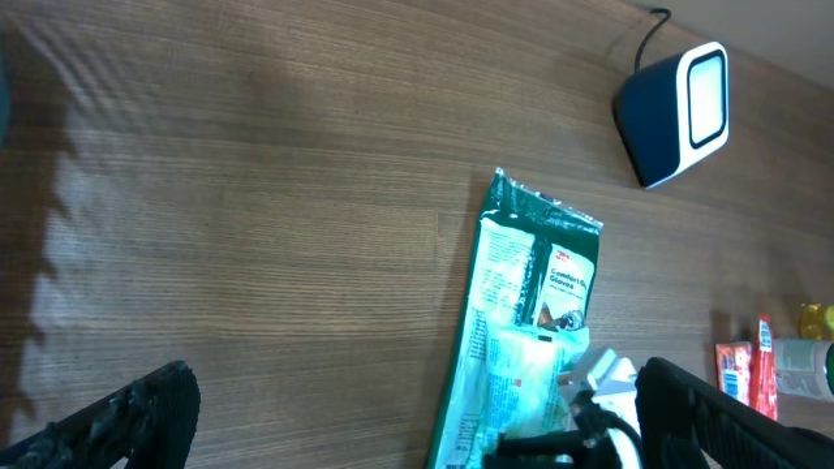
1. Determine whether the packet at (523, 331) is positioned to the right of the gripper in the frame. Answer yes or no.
yes
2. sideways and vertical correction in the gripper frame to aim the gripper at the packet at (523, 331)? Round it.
right by 8 cm and down by 14 cm
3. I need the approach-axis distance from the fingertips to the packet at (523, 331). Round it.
20 cm
